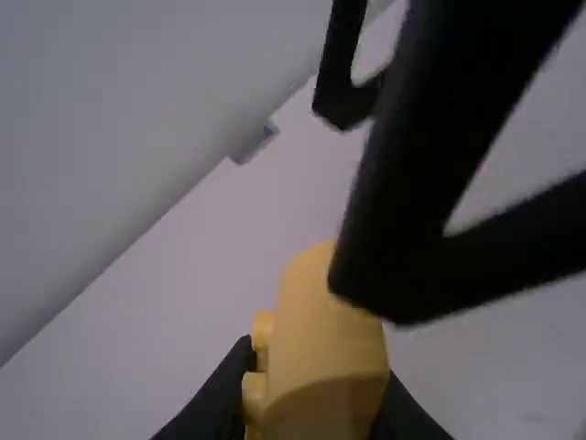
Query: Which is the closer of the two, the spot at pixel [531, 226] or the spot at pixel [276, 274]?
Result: spot at pixel [531, 226]
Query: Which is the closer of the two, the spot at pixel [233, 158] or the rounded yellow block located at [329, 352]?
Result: rounded yellow block located at [329, 352]
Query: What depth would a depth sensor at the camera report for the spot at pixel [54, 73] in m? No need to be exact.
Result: 0.30
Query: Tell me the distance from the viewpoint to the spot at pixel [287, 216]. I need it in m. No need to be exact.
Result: 0.37
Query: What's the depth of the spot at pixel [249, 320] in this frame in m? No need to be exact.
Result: 0.33
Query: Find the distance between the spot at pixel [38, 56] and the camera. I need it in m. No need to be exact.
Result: 0.29
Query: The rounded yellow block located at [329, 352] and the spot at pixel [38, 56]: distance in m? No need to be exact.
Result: 0.35
